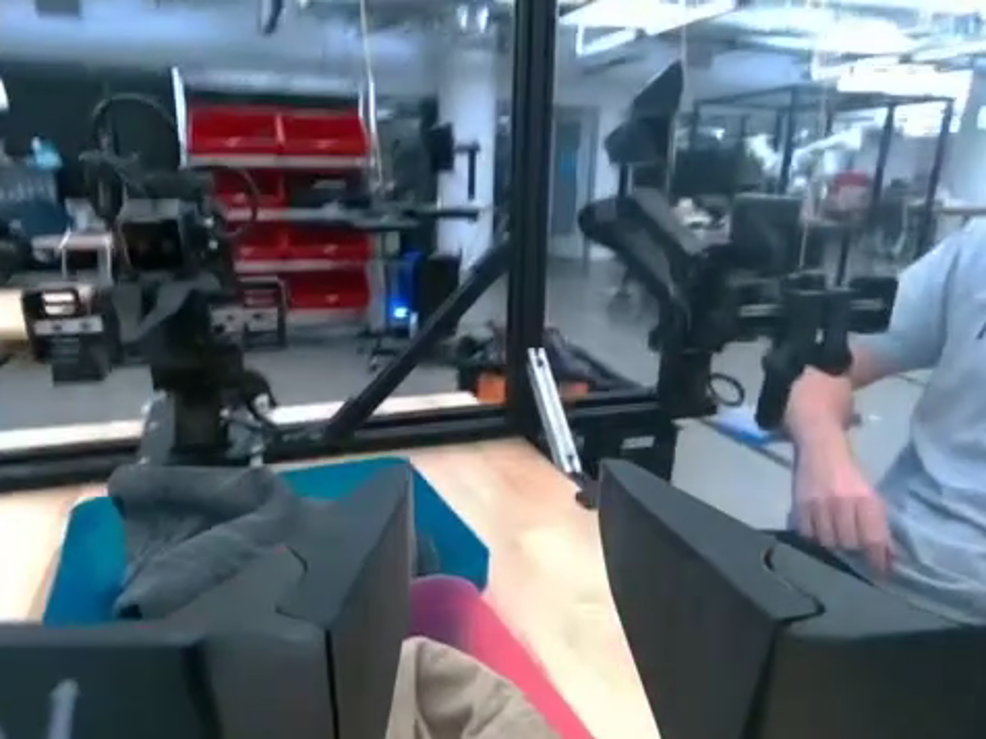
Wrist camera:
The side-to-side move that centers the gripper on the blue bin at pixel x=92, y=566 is 246mm to the left.
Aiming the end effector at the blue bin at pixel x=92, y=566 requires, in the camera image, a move down.
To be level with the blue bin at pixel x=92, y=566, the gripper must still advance 273mm.
